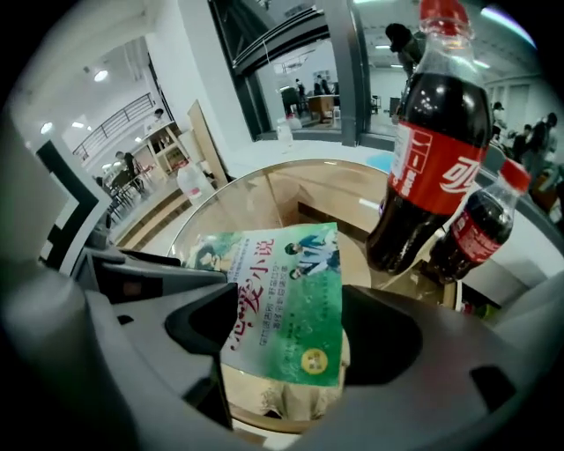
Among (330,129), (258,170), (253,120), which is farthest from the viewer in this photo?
(253,120)

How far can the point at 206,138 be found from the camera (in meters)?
1.17

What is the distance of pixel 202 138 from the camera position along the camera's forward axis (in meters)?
1.27

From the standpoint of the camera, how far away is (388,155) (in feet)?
1.55

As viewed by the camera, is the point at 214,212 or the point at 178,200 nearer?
the point at 214,212

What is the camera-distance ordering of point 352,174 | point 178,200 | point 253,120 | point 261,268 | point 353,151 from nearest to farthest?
point 261,268
point 352,174
point 353,151
point 253,120
point 178,200

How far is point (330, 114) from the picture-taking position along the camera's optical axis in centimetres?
288.6

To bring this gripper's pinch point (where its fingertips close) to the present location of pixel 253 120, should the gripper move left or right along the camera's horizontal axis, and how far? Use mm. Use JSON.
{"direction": "left", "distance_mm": 304}

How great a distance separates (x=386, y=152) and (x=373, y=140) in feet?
0.30

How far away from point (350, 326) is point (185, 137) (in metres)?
2.43

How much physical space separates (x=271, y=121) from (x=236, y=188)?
1.10 m

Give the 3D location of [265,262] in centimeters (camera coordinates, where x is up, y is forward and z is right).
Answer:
(-4.2, 13.6, -2.3)

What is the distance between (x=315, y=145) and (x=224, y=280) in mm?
786

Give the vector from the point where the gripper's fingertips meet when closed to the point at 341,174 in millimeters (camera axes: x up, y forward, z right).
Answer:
(205, 286, 177)

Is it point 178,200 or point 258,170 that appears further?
point 178,200

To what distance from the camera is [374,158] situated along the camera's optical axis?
0.45m

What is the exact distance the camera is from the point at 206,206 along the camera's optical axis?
1.227 ft

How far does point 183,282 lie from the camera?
0.08m

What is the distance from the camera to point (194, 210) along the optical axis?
133.7 cm

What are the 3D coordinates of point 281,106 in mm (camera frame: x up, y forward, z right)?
(1180, 1090, -65)

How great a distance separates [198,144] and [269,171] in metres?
1.95

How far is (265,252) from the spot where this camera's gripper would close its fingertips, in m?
0.04

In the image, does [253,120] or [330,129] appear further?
[253,120]

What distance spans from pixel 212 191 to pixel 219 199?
1078 mm

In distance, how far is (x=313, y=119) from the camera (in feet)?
9.43

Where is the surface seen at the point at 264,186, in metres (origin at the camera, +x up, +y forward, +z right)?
(0.136, 0.486, -0.087)
